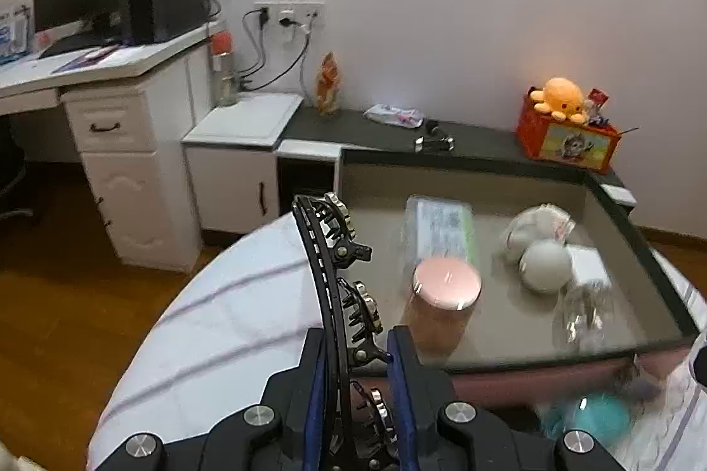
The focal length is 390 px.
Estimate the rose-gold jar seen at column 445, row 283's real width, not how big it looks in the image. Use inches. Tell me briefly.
Around 1.6in, I'd say.
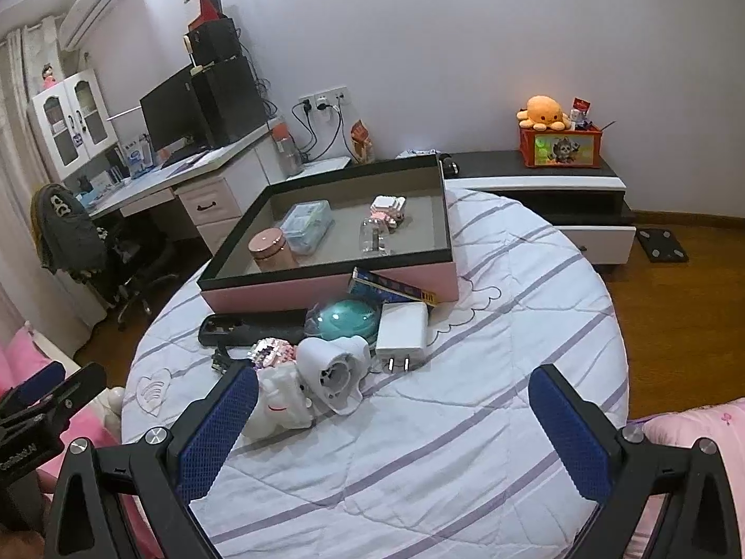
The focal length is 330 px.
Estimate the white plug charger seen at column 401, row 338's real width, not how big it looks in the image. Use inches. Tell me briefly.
Around 1.6in, I'd say.
